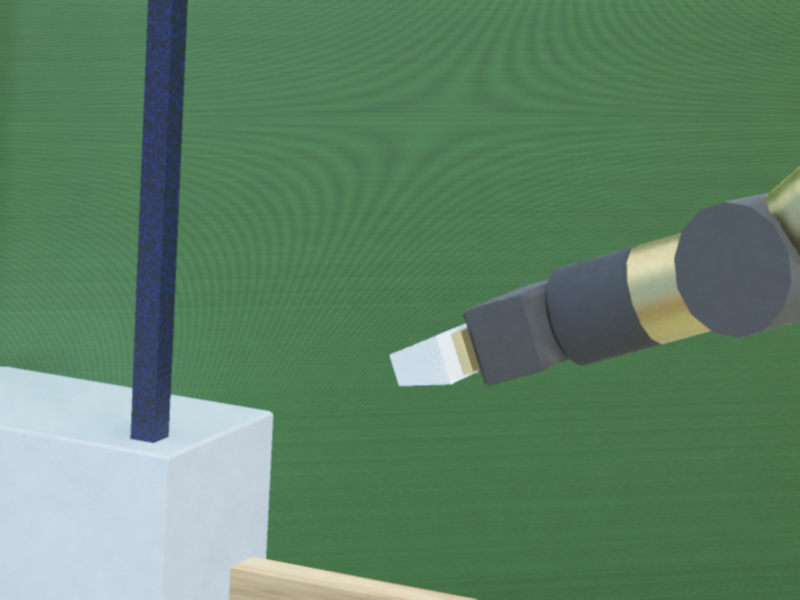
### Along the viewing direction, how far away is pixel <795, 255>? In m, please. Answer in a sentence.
In this image, the depth of pixel <795, 255> is roughly 1.65 metres.

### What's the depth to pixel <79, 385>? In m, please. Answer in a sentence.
Relative to the camera, pixel <79, 385> sits at a depth of 4.45 metres.

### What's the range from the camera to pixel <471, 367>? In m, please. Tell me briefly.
The camera is separated from pixel <471, 367> by 1.73 metres.

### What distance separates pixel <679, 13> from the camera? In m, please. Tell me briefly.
The photo places pixel <679, 13> at a depth of 4.77 metres.

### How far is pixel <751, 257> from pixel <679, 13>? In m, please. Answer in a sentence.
Measured in 3D, the distance from pixel <751, 257> to pixel <679, 13> is 3.15 metres.

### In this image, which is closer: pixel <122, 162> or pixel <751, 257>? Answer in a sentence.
Comparing how far pixel <122, 162> and pixel <751, 257> are from the camera, the nearer is pixel <751, 257>.

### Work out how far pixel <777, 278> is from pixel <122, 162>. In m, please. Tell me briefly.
The 3D distance between pixel <777, 278> and pixel <122, 162> comes to 2.94 metres.

